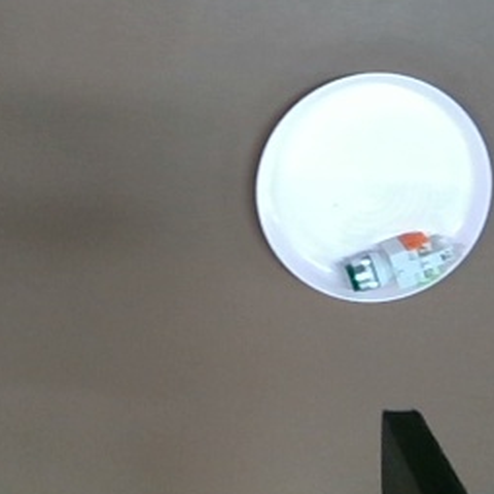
I need the width of the plate at <376, 158>. Measure in centimeters.
I'd estimate 18.5cm.
Estimate the distance between the camera and the plate at <376, 158>. Measure in centimeters.
It's 60.3cm away.
